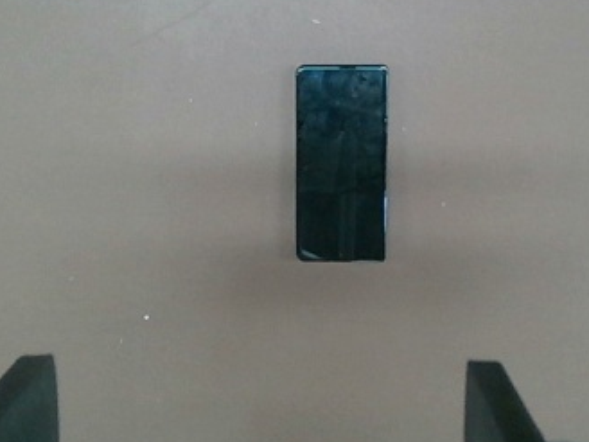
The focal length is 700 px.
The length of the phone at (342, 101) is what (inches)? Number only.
6.1
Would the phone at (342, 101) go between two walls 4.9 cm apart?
nope
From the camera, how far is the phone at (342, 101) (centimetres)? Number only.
54.1
